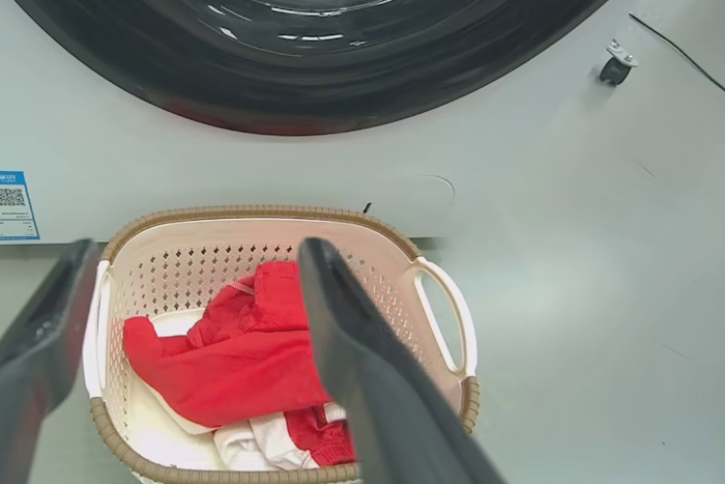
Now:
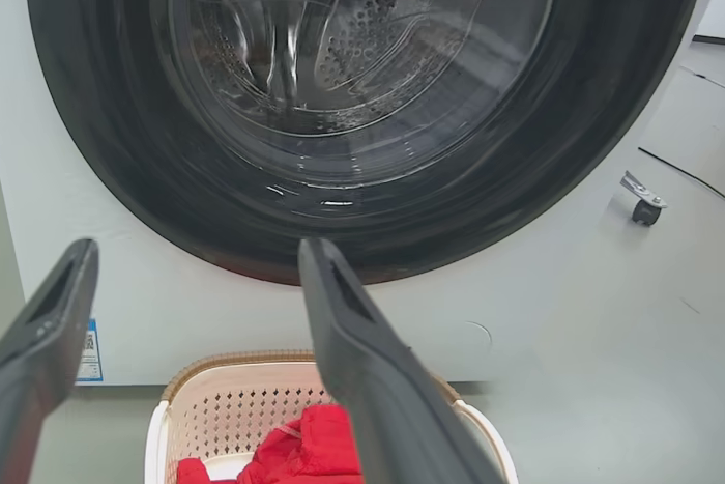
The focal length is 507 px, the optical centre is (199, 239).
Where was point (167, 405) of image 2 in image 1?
[108, 265]
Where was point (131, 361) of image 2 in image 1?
[66, 217]
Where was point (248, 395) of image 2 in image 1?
[198, 253]
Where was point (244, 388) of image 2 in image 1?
[195, 245]
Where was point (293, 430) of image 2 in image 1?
[246, 287]
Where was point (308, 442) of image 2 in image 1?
[261, 299]
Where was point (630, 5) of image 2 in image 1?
out of view
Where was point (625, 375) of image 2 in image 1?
[571, 233]
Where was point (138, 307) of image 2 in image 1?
[73, 157]
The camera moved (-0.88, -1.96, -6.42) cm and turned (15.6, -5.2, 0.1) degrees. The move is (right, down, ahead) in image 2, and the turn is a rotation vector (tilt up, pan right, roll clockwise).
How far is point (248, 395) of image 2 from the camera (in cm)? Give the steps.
Same point in image 1: (198, 253)
Lens distortion: small
With the camera's turn undone = (198, 253) rotated by (-15.6, 5.2, -0.1) degrees = (246, 396)
Parallax in x = 246 − 248 = -2 px, too small to triangulate
Estimated depth ≈ 53.8 cm
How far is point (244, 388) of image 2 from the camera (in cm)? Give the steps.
Same point in image 1: (195, 245)
Lens distortion: small
With the camera's turn undone = (195, 245) rotated by (-15.6, 5.2, -0.1) degrees = (242, 387)
Parallax in x = 242 − 244 = -2 px, too small to triangulate
Estimated depth ≈ 53.4 cm
